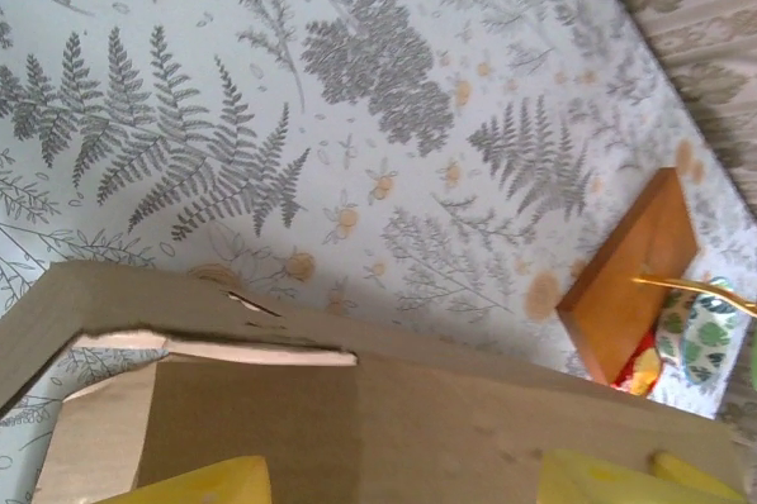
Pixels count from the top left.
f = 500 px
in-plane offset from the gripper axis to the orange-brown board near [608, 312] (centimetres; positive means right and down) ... [21, 15]
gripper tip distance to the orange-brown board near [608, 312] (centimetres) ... 44
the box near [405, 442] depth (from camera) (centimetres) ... 13
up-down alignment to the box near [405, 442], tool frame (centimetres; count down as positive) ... 2
